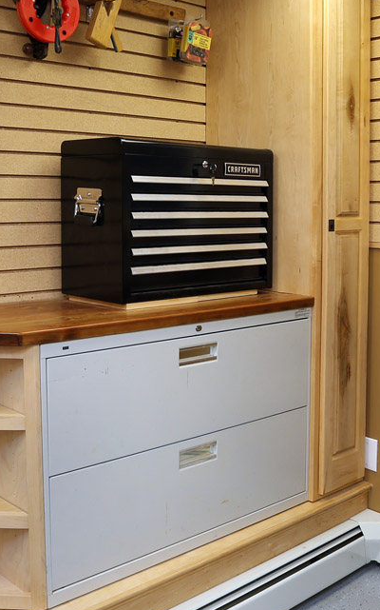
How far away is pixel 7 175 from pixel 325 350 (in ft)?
4.65

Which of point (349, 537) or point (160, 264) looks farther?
point (349, 537)

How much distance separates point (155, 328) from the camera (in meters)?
2.41

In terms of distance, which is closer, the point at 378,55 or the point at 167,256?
the point at 167,256

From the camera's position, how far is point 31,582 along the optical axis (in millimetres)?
2186

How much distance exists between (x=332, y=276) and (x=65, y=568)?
5.03 feet

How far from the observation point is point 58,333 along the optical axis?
2.13 meters

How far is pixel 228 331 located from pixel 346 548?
1094 millimetres

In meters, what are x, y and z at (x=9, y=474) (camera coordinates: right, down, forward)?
(-0.54, 0.51, 2.24)

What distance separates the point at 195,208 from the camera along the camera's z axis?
2723 millimetres

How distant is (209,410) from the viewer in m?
2.62

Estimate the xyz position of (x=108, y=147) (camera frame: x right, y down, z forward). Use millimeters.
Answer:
(-270, -521, 2486)

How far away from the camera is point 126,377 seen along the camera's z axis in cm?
235

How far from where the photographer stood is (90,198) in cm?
259

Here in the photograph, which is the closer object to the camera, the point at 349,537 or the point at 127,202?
the point at 127,202

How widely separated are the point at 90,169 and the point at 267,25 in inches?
40.5

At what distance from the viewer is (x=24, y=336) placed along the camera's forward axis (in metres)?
2.06

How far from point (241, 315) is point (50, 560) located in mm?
1057

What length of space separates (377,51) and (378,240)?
0.79 meters

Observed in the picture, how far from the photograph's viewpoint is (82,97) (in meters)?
2.88

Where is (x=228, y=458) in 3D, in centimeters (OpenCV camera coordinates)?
(14, 56, 270)
